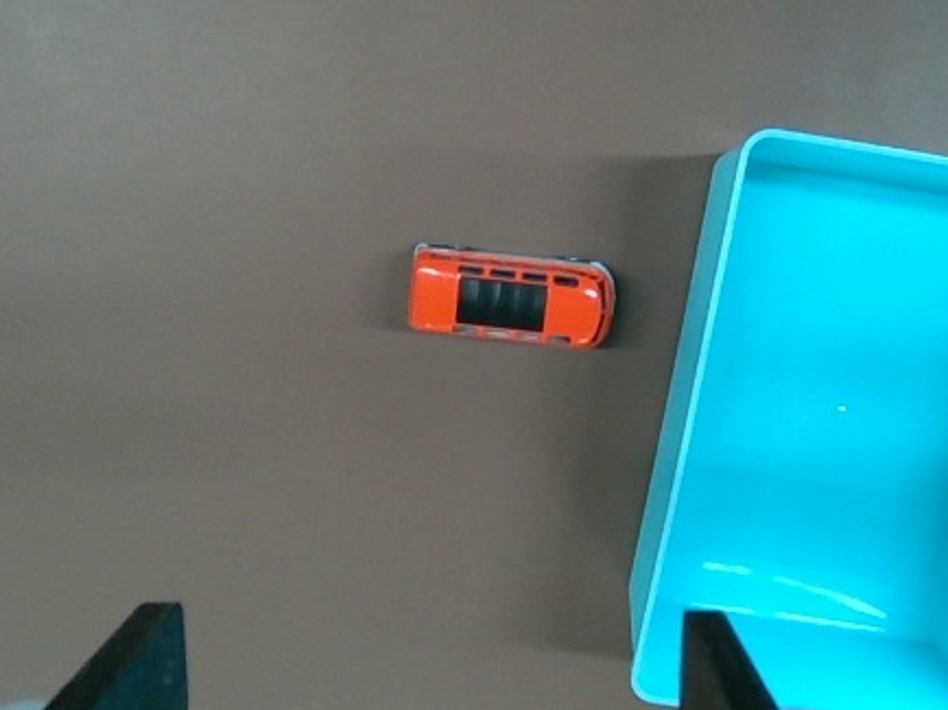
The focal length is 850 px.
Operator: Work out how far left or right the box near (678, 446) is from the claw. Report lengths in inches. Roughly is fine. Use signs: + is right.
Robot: 4
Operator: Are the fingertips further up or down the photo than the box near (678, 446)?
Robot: down
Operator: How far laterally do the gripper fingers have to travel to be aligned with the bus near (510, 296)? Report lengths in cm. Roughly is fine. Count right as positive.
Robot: 2
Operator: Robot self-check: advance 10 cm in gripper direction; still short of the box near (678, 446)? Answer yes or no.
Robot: yes
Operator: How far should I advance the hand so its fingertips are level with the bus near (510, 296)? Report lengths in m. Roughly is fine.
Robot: 0.33
